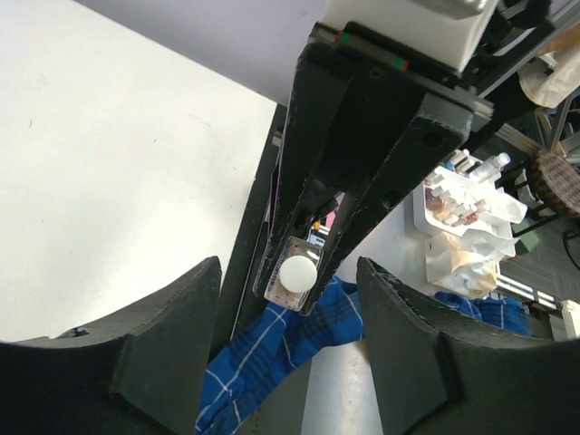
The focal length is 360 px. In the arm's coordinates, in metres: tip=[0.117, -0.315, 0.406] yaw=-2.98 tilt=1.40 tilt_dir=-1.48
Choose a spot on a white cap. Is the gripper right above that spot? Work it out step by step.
White cap: at (299, 274)
Where the gripper would land: (163, 366)
Error right in the image ~ 0.015 m
Error up in the image ~ 0.005 m
Image right, in the arm's axes = (cos(yaw), sin(yaw)) = (cos(-2.98), sin(-2.98)) = (-0.987, -0.161)
Image up, in the arm's axes = (-sin(yaw), cos(yaw)) = (0.161, -0.987)
Move = error right * image right + error up * image up = 0.015 * (-0.987, -0.161) + 0.005 * (0.161, -0.987) = (-0.014, -0.007) m
Goal = tip + move = (0.117, -0.315) + (-0.014, -0.007) = (0.103, -0.322) m
Length of the move = sqrt((-0.014)**2 + (-0.007)**2) = 0.016 m
Lined up (within 0.02 m)? 0.016 < 0.02, so yes
